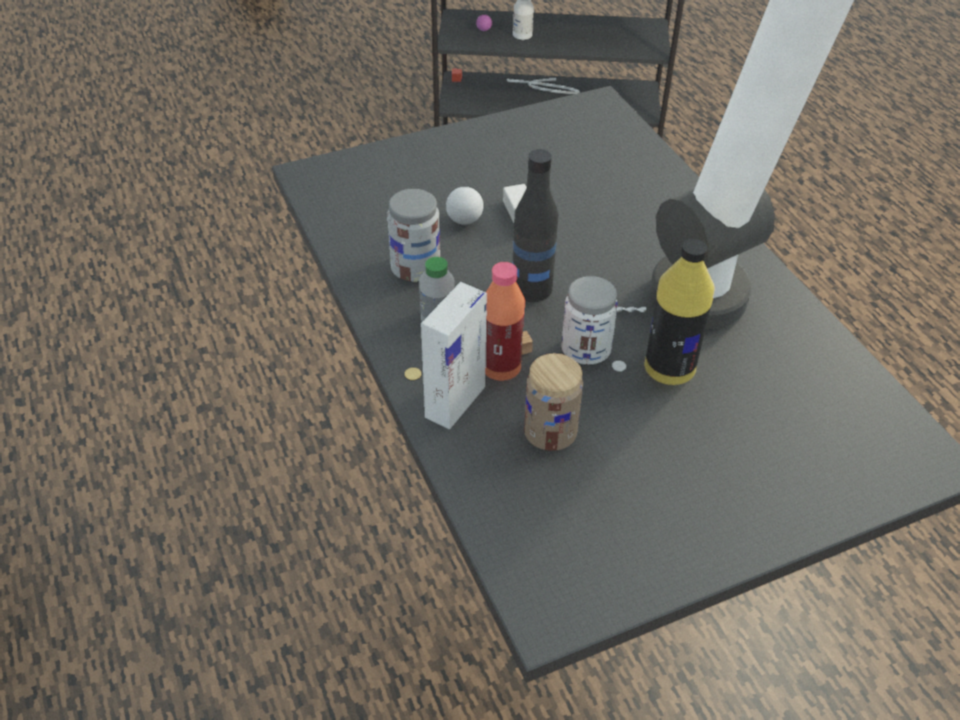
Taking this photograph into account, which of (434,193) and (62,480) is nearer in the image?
(434,193)

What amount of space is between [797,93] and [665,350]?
1.166ft

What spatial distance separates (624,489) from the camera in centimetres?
125.5

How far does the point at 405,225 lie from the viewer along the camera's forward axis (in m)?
1.44

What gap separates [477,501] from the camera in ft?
4.07

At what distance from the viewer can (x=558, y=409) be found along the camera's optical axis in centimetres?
123.3

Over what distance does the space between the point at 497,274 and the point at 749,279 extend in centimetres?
41.7

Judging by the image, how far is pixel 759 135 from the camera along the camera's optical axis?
1.22 m

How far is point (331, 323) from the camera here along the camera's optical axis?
105.93 inches

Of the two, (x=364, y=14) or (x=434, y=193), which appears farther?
(x=364, y=14)

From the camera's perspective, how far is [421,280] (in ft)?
4.61

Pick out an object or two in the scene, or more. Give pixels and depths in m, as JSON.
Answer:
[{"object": "bottle", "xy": [536, 231], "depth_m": 1.391}, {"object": "box", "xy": [454, 354], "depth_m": 1.236}]

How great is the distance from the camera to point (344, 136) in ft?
10.76

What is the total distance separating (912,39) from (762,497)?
3.08 m

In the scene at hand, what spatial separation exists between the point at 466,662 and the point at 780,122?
1262 mm

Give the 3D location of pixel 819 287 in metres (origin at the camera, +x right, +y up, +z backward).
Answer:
(0.921, 0.197, -2.806)

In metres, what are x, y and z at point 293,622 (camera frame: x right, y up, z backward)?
(-0.377, -0.530, -2.089)
